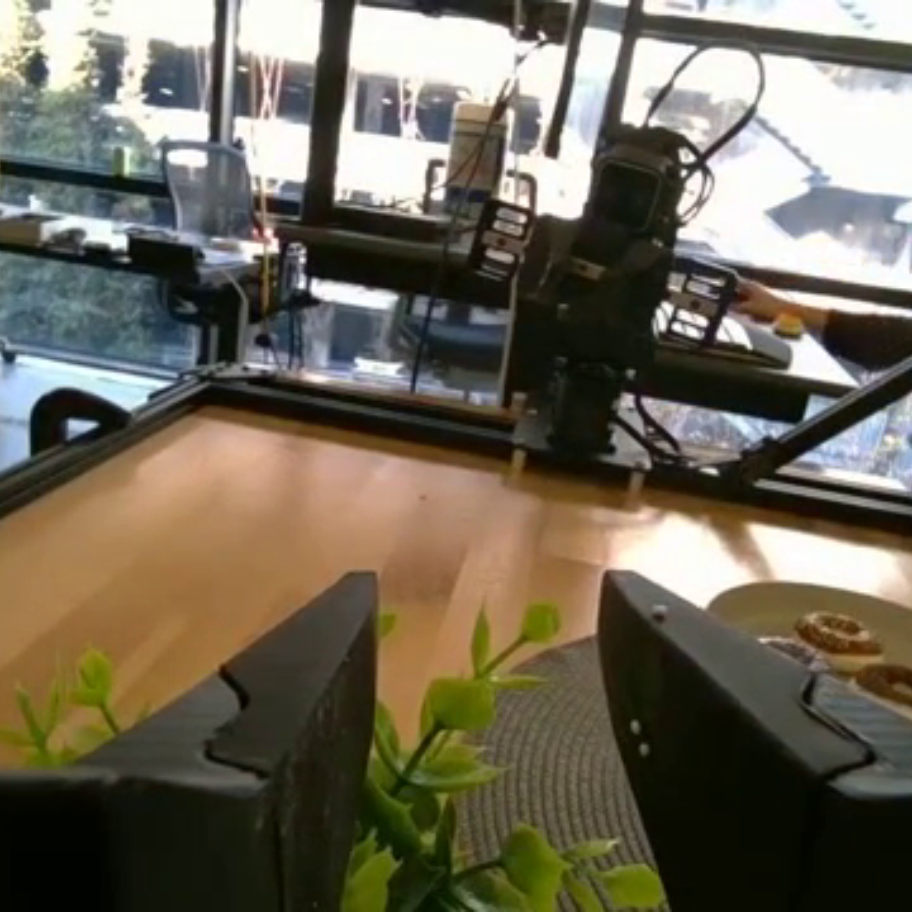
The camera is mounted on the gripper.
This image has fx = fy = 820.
Projected onto the approach axis, the distance from the fingertips to the donut located at (829, 632) comes to 31.9 centimeters.
The gripper is lined up with the donut located at (829, 632) once it moves 22.6 centimeters right and 19.9 centimeters down.
